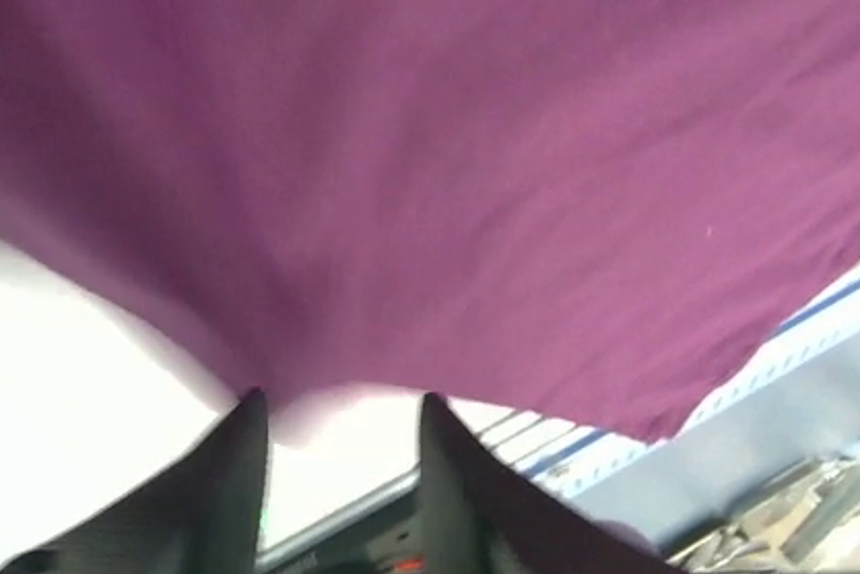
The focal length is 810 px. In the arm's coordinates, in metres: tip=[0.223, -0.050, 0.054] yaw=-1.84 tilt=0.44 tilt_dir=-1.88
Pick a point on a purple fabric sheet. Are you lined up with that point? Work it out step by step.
Purple fabric sheet: at (514, 100)
Going straight down, the gripper lands at: (249, 239)
Offset right in the image ≈ 0.066 m
Offset up in the image ≈ 0.018 m
Image right, in the arm's axes = (cos(yaw), sin(yaw)) = (cos(-1.84), sin(-1.84)) = (-0.266, -0.964)
Image up, in the arm's axes = (-sin(yaw), cos(yaw)) = (0.964, -0.266)
Move = offset right × image right + offset up × image up = 0.066 × (-0.266, -0.964) + 0.018 × (0.964, -0.266) = (0.000, -0.068) m
Goal = tip + move = (0.223, -0.050) + (0.000, -0.068) = (0.223, -0.118) m
Length of the move = √(0.000² + (-0.068)²) = 0.068 m
Lined up (within 0.02 m)? 0.068 ≥ 0.02, so no
